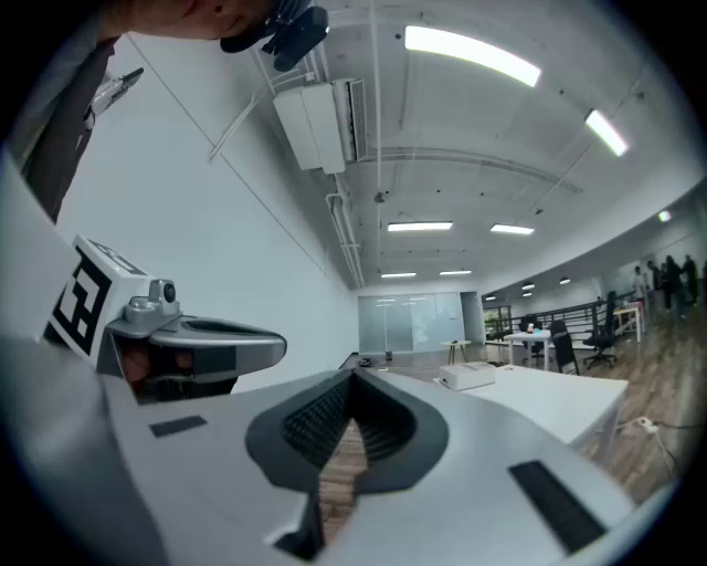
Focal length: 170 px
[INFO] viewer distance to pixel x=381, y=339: 237.7 in.
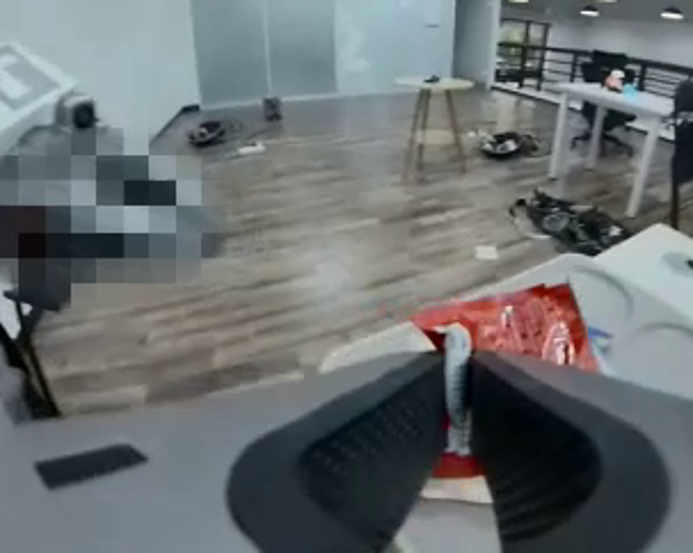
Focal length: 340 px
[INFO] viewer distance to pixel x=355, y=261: 69.5 in.
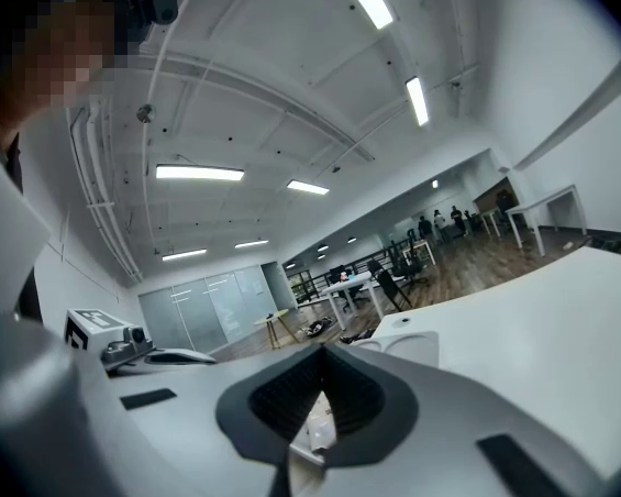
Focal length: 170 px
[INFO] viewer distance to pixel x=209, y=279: 194.6 in.
